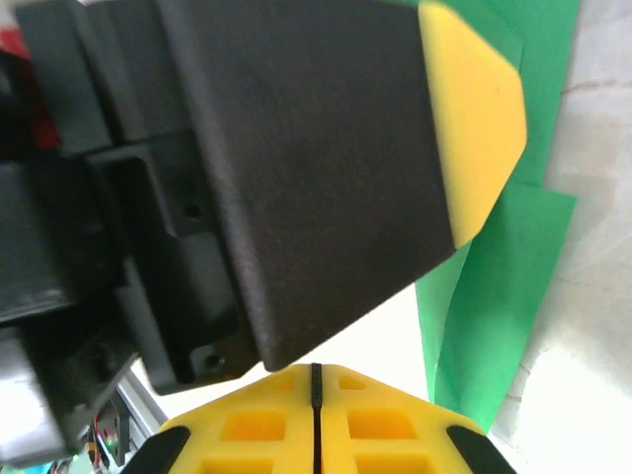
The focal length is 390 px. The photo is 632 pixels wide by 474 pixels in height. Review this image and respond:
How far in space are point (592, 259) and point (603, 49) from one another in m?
0.05

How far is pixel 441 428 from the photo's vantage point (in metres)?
0.06

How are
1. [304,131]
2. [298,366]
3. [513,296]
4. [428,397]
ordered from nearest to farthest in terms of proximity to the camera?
[304,131] < [298,366] < [513,296] < [428,397]

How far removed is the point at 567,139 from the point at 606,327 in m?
0.05

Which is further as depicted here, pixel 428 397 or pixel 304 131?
pixel 428 397

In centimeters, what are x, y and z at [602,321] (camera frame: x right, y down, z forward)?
(7.2, 2.0, 9.4)

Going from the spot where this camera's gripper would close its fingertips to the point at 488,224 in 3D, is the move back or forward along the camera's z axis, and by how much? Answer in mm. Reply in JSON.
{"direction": "forward", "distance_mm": 18}

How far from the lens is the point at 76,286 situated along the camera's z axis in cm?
5.0

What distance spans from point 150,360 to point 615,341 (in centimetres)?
10.5

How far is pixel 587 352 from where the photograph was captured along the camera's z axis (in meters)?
0.10

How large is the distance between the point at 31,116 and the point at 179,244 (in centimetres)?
2.9

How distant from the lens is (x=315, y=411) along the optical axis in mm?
67

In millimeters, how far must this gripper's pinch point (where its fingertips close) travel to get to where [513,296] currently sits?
60

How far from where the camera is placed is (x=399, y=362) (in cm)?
14.0

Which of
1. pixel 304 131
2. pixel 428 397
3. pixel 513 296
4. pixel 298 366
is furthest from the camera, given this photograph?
pixel 428 397

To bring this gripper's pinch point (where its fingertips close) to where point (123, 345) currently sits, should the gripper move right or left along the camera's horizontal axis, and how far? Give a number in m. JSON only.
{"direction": "left", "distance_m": 0.034}

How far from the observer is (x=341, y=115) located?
5.4 centimetres

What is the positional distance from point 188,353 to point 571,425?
10.1 cm

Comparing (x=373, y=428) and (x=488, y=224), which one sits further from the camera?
(x=488, y=224)

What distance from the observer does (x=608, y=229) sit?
92mm

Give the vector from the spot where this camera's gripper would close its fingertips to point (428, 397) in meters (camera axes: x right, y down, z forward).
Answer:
(0.039, 0.020, 0.041)

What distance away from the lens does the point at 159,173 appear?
0.190 feet

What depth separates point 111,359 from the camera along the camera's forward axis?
6.4cm

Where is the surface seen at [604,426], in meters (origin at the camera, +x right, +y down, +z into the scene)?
(0.073, 0.047, 0.096)

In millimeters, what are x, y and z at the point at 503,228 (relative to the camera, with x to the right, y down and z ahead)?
(54, -3, 108)

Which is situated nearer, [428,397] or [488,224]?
[488,224]

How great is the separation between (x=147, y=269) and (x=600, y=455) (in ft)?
0.38
